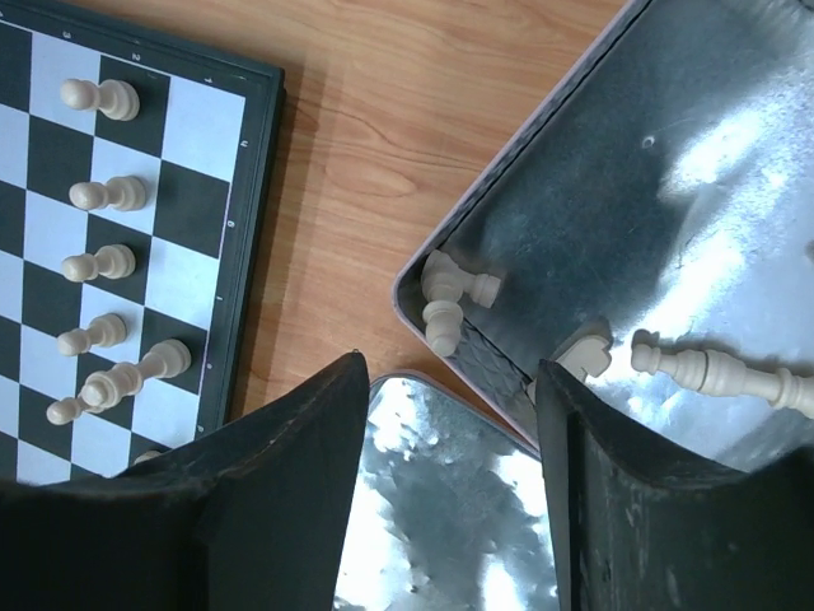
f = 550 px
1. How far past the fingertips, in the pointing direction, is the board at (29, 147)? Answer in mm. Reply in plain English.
Along where the gripper points, the separation between its tips and the board at (29, 147) is 135 millimetres.
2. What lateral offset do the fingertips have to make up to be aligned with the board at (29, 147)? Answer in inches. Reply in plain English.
The arm's lateral step to align the jaws with the board at (29, 147) is 7.9 inches to the left.
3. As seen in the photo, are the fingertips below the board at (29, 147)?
Yes.
